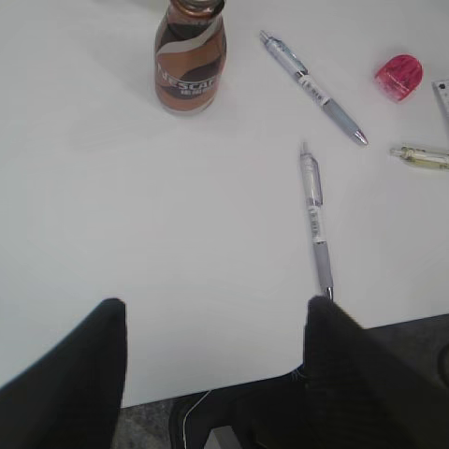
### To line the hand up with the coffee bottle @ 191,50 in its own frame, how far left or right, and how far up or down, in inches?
left 0.6; up 2.4

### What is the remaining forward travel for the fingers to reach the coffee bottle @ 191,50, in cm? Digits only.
24.8

